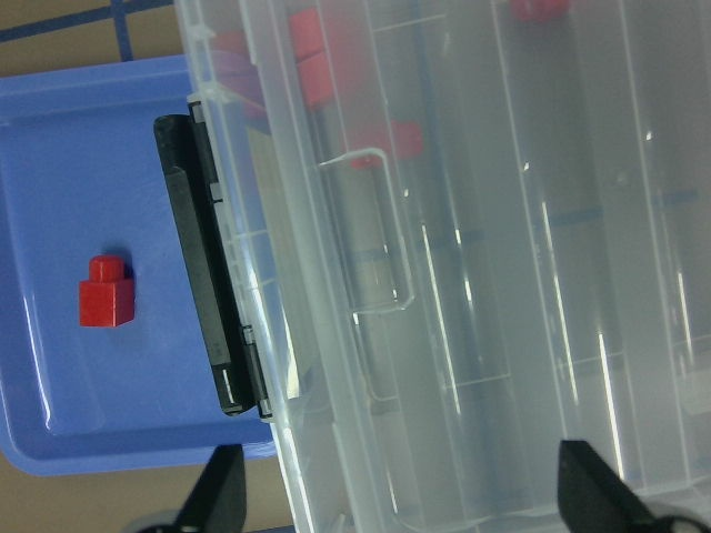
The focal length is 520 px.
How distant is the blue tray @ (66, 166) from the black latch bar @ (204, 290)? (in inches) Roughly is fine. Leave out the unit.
9

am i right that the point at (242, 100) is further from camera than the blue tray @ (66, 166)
Nope.

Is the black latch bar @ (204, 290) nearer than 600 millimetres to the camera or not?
Yep.

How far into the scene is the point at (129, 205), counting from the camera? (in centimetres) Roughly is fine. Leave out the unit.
44

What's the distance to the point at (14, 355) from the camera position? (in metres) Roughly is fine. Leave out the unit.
0.44

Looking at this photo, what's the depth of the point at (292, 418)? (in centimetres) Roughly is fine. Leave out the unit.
29

